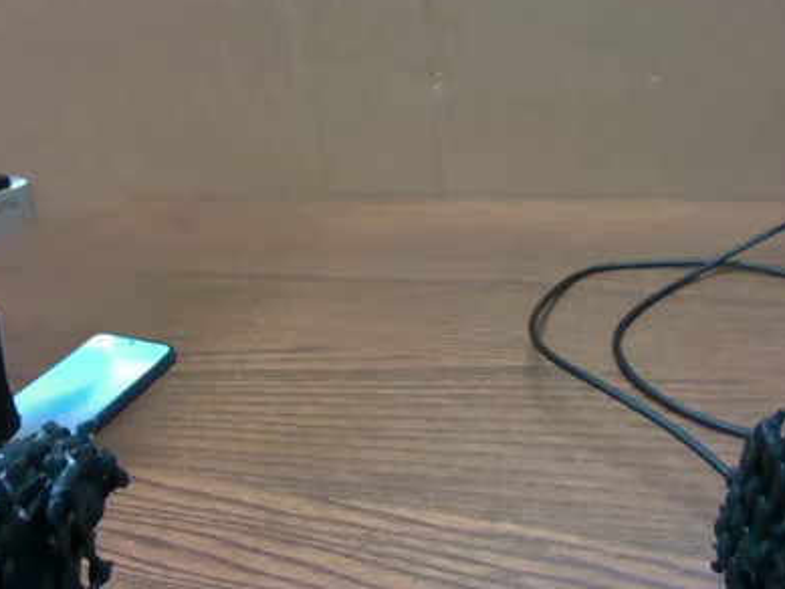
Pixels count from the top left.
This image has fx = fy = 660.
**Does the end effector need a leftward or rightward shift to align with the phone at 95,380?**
Left.

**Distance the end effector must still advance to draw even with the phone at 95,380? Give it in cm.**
26.8 centimetres more.

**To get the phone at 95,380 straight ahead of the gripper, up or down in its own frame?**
Shift down.

